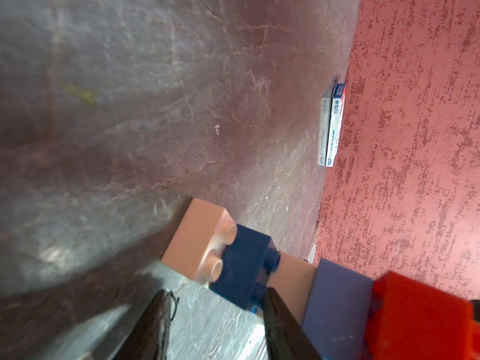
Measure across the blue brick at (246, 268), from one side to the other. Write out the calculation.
True size ≈ 2.3 cm
Opposite edges: (221, 258), (267, 277)
Apparent size = √((267 - 221)² + (277 - 258)²) = 50 px
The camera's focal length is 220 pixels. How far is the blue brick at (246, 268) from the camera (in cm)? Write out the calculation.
Distance from the camera = focal length · true size / apparent size = 220 · 2.3 / 50 = 10.1 cm
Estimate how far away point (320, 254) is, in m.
0.74
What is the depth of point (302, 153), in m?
0.31
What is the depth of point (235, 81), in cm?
12.3
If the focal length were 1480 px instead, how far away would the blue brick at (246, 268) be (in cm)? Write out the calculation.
Distance from the camera = focal length · true size / apparent size = 1480 · 2.3 / 50 = 68.1 cm
